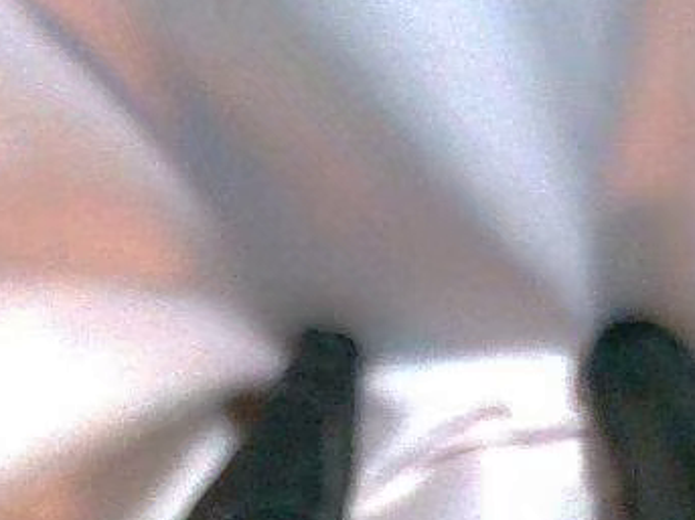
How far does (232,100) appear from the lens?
8.5 centimetres

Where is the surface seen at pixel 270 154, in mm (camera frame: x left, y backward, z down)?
(8, -86, -11)

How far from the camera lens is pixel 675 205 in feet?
0.267

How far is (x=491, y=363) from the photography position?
103 millimetres

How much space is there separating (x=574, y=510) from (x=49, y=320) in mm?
61

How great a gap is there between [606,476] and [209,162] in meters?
0.054

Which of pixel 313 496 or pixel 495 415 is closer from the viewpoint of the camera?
pixel 313 496

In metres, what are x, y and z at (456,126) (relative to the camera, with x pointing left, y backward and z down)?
(-0.011, -0.080, -0.013)

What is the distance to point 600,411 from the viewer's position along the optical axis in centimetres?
8.6

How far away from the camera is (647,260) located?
8.7cm

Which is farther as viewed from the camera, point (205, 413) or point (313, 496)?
point (205, 413)

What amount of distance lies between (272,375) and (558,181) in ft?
0.124

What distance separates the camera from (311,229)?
91mm

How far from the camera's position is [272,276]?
91mm

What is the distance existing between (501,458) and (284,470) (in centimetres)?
3.4

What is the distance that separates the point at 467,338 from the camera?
0.106 m

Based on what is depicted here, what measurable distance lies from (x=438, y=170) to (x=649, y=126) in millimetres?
21

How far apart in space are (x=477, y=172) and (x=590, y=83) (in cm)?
1.5

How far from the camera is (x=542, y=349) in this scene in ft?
0.323

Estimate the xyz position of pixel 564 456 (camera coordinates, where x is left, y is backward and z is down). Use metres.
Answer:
(-0.025, -0.094, 0.023)
